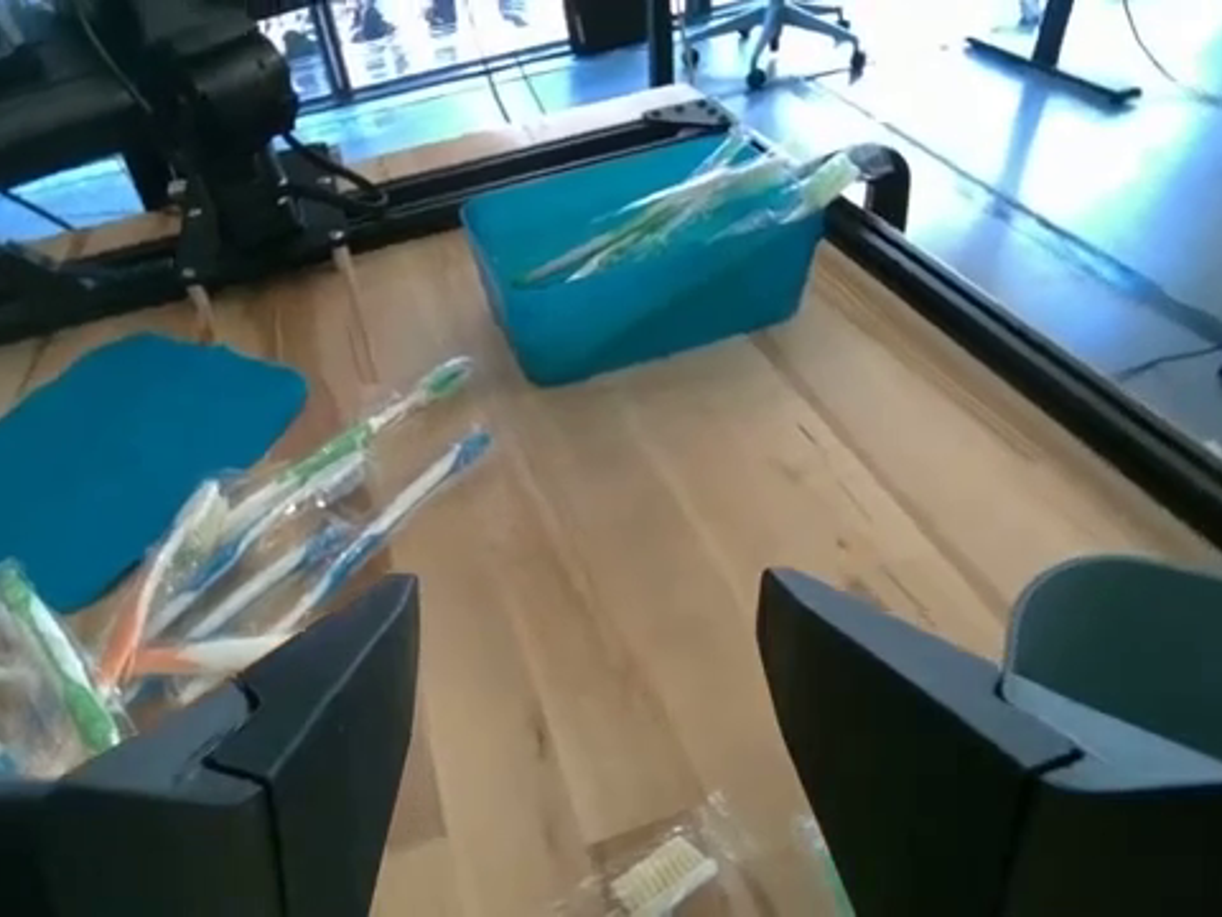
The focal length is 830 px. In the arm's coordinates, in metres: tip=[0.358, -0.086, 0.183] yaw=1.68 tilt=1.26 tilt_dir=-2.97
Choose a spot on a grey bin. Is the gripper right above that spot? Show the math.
Grey bin: at (1200, 668)
Spot straight below the gripper: below the image
Offset right in the image ~ 0.164 m
Offset up in the image ~ 0.075 m
Image right, in the arm's axes = (cos(yaw), sin(yaw)) = (cos(1.68), sin(1.68)) = (-0.109, 0.994)
Image up, in the arm's axes = (-sin(yaw), cos(yaw)) = (-0.994, -0.109)
Move = offset right * image right + offset up * image up = 0.164 * (-0.109, 0.994) + 0.075 * (-0.994, -0.109) = (-0.092, 0.155) m
Target = tip + move = (0.358, -0.086) + (-0.092, 0.155) = (0.266, 0.069) m
Length of the move = sqrt((-0.092)**2 + 0.155**2) = 0.180 m
Lined up (within 0.02 m)? 0.180 >= 0.02, so no
